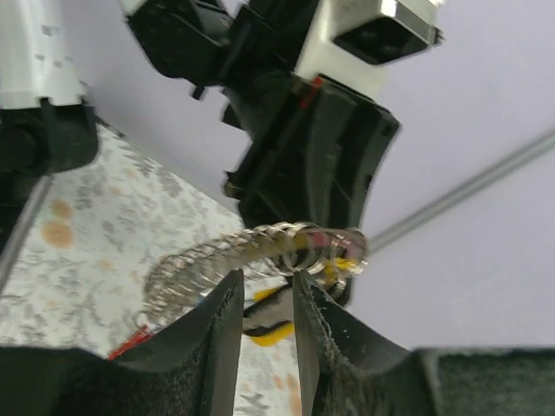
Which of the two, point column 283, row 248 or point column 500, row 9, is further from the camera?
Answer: point column 500, row 9
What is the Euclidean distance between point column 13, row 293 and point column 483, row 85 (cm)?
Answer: approximately 81.8 cm
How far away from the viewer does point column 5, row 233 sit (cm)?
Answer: approximately 43.2 cm
